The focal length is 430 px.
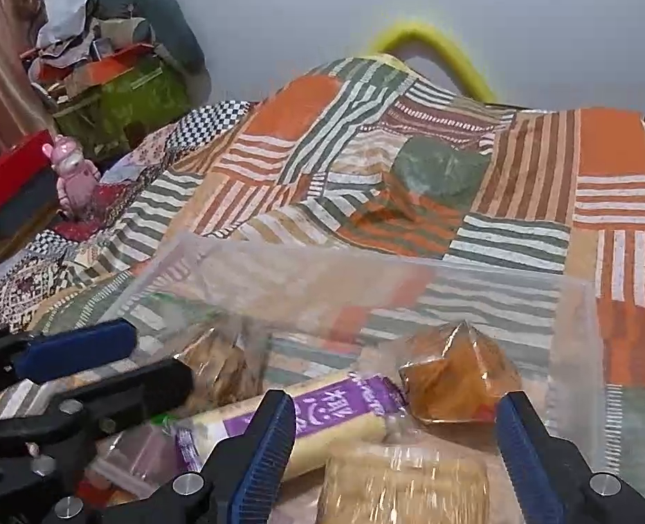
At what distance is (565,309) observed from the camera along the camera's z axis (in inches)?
7.47

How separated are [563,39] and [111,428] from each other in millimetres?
1552

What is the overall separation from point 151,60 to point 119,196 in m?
0.897

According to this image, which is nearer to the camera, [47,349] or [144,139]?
[47,349]

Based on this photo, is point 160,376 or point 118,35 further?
point 118,35

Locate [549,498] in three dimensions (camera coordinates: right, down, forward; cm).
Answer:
(4.2, 4.5, 6.4)

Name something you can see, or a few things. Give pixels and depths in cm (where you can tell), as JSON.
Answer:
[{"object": "striped patchwork blanket", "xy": [543, 239], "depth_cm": 42.0}, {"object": "orange-filled snack pouch", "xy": [461, 371], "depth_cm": 18.4}, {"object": "pale biscuit packet", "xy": [406, 513]}]

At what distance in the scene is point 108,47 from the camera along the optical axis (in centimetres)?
144.8

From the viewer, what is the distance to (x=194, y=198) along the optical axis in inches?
24.09

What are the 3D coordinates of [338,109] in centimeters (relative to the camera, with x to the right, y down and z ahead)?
(2.1, -25.3, 68.2)

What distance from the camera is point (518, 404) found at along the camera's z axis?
9.6 cm

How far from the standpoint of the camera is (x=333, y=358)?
26.6 centimetres

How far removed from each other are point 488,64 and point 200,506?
5.100ft

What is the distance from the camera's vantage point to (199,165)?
673 mm

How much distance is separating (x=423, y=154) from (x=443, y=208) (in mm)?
77

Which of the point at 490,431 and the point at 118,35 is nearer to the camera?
the point at 490,431

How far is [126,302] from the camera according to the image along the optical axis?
0.800 feet

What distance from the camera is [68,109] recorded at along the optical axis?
141.6 cm
